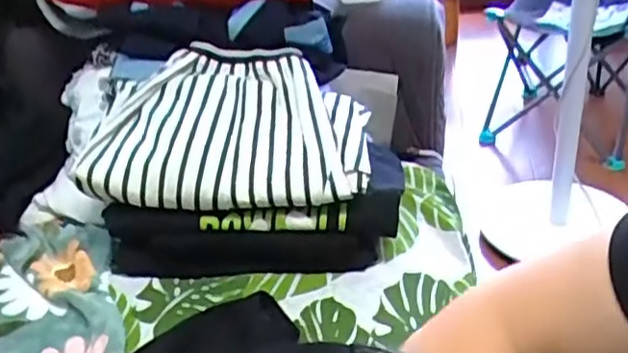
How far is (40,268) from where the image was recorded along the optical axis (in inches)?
30.63

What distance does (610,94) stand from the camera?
6.275 ft

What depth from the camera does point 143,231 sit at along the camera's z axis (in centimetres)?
72.8

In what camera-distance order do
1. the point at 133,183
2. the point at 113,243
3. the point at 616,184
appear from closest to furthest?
the point at 133,183, the point at 113,243, the point at 616,184

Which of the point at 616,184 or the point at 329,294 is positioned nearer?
the point at 329,294

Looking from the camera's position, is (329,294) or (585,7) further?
(585,7)

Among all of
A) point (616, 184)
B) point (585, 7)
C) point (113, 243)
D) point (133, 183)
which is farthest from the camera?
point (616, 184)

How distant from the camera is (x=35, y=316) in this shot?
740mm

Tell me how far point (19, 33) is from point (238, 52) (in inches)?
18.21

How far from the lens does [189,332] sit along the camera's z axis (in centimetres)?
70.5

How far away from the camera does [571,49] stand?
1312mm

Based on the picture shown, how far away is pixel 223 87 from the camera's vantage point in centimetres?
74.9

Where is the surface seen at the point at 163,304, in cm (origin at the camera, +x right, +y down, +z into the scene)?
(-17.0, 14.4, 74.6)

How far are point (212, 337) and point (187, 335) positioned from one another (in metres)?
0.029

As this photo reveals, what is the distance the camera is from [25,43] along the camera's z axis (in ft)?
3.421

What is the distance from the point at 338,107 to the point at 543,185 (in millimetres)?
1030

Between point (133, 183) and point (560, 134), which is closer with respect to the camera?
point (133, 183)

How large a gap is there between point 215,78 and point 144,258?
223mm

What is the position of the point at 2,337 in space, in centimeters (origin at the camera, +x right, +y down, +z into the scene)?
(-33.9, 17.5, 72.0)

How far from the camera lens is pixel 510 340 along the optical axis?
37.1 cm

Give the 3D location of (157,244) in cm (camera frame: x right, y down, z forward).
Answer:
(-17.4, 7.6, 73.7)

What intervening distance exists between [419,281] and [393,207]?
0.350 ft

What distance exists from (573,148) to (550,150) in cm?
71.0
